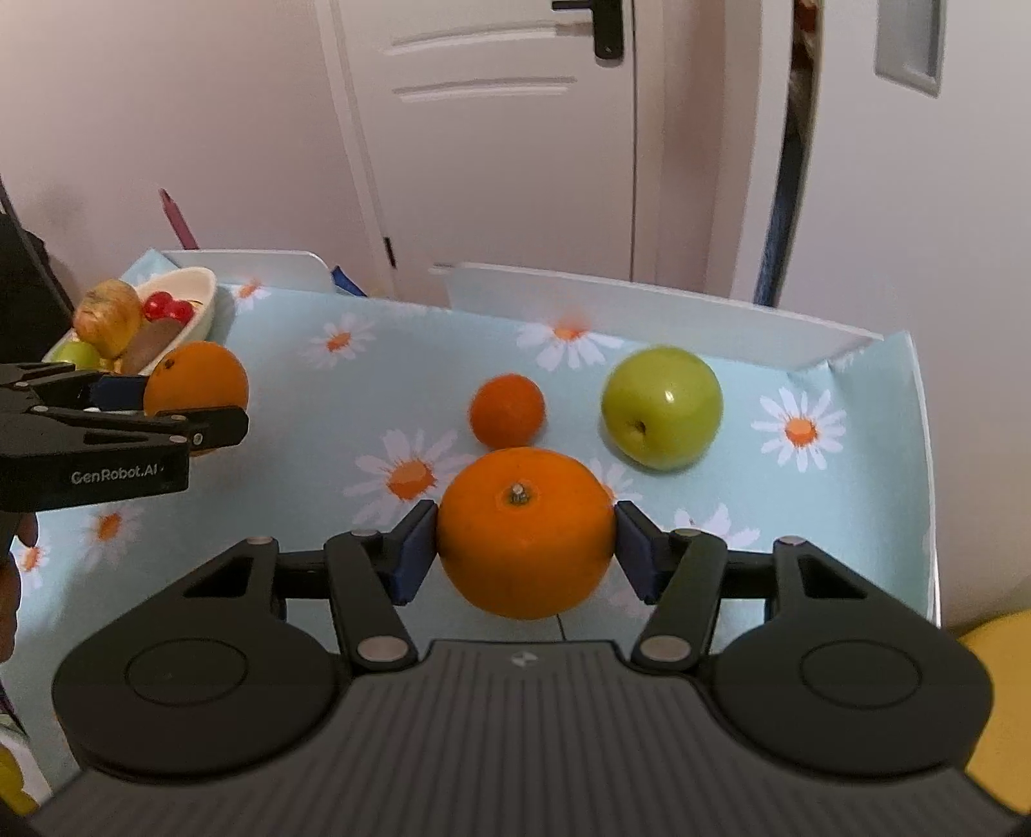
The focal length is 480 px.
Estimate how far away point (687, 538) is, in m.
0.095
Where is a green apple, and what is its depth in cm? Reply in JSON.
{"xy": [662, 405], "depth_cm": 19.1}
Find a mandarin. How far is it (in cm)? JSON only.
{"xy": [508, 411], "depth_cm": 21.6}
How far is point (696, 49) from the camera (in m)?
0.760
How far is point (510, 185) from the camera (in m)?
1.169
